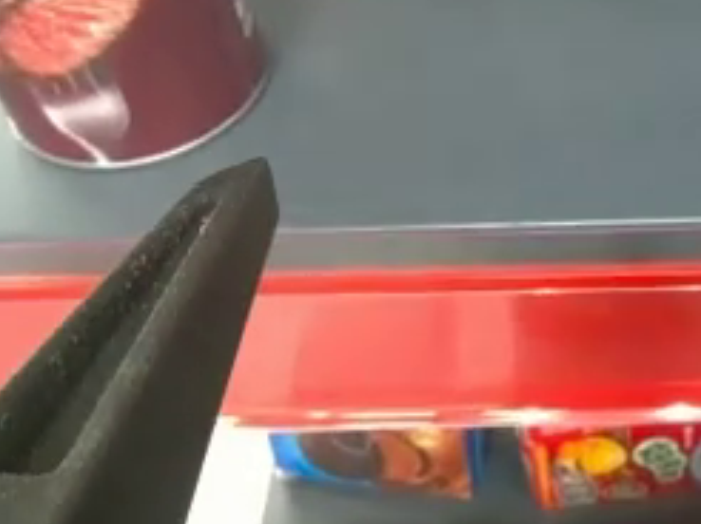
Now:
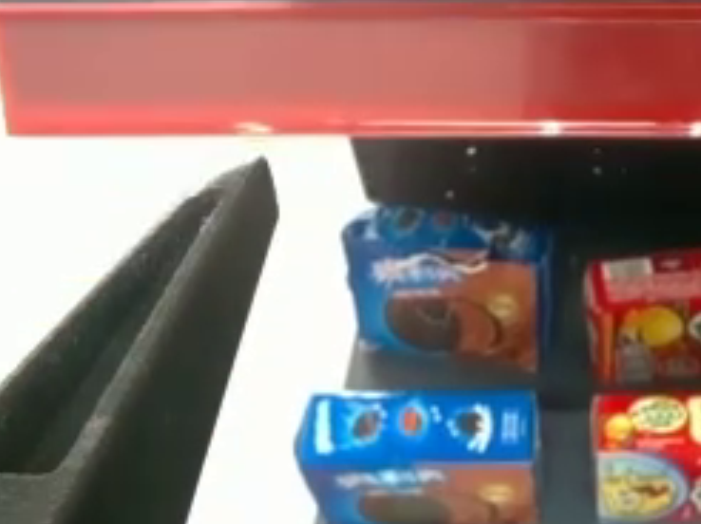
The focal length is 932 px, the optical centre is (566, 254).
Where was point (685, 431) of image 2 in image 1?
out of view
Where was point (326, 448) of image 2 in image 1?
out of view
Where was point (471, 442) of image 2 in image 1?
out of view
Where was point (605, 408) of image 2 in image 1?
out of view
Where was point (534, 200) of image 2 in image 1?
hidden
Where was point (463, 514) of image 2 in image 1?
out of view
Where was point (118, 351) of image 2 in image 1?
on the gripper
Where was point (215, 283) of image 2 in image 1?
on the gripper
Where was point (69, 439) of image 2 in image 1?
on the gripper
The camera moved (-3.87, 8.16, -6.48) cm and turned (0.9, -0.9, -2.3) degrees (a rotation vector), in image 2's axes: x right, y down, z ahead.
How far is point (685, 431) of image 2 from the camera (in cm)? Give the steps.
Match in image 1: out of view, so can't triangulate
Depth ≈ 54.4 cm
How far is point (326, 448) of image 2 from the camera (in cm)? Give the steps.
Match in image 1: out of view, so can't triangulate
Depth ≈ 53.8 cm
